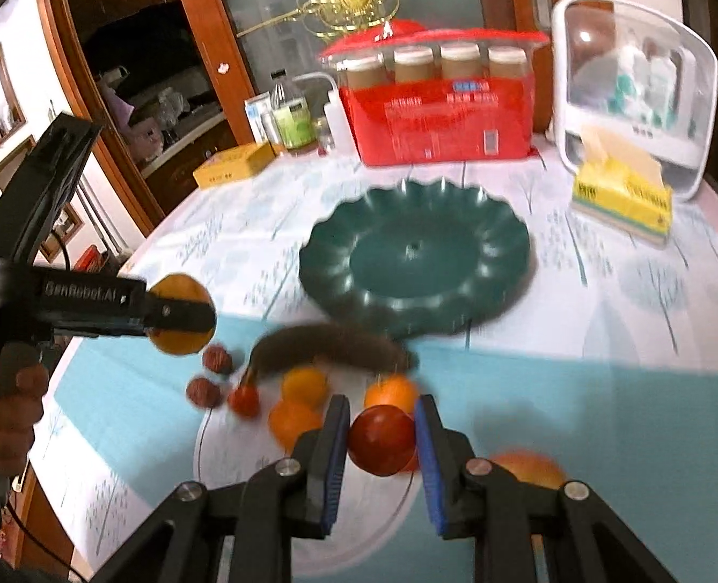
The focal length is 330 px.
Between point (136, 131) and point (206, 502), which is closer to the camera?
point (206, 502)

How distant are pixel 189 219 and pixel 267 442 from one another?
0.521 meters

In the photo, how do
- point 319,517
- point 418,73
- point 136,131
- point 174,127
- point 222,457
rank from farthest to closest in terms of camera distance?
point 174,127 > point 136,131 > point 418,73 > point 222,457 > point 319,517

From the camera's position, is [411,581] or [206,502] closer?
[206,502]

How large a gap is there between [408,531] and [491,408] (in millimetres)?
107

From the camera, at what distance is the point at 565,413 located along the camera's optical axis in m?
0.193

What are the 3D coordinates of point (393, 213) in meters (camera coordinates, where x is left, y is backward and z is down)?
(-0.041, -0.398, -0.097)

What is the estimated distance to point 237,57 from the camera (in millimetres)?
595

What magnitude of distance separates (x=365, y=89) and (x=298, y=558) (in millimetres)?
524

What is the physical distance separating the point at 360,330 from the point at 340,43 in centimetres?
42.0

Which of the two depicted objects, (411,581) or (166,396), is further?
(166,396)

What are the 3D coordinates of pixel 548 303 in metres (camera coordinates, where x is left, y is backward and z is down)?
(-0.171, -0.263, 0.008)

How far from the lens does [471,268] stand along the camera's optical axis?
307 millimetres

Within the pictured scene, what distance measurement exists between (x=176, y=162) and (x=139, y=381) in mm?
1382

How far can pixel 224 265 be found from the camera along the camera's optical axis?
43.1 cm

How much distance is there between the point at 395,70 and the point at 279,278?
0.330m

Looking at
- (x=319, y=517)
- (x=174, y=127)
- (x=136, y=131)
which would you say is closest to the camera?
(x=319, y=517)

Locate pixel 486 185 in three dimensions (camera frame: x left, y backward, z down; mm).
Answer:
(-174, -415, -150)

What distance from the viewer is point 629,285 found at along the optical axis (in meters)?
0.248

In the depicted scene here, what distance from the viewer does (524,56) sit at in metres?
0.324

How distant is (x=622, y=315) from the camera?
9.06 inches

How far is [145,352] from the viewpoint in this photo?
35.7 centimetres

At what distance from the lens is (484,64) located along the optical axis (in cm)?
35.3
